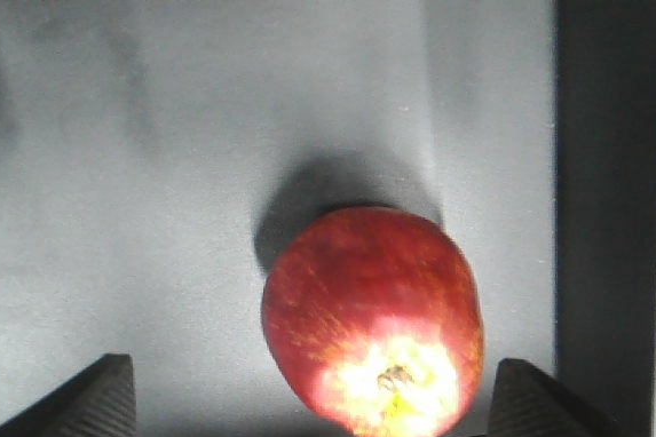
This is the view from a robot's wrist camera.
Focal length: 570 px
TCP aim correction toward the apple at pixel x=371, y=308 (cm): right: 1.4, up: 0.0
the apple at pixel x=371, y=308 approach depth from the gripper tips (cm): 4.2
